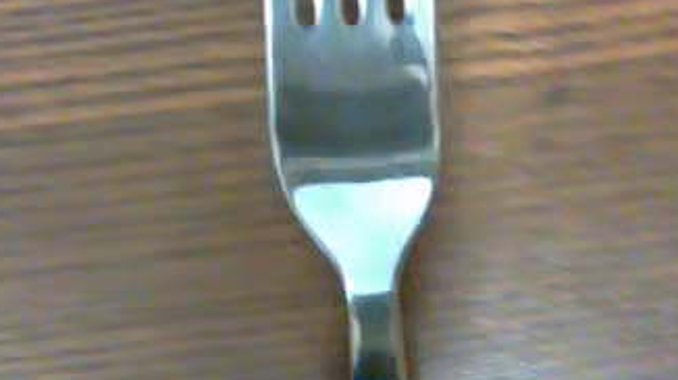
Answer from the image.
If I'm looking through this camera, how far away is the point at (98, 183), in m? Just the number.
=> 0.10
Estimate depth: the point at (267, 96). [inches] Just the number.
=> 4
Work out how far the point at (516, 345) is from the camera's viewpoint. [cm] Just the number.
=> 10
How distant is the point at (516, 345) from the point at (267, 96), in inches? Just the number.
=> 2
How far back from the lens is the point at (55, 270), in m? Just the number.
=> 0.10
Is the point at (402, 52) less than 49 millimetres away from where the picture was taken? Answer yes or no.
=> no
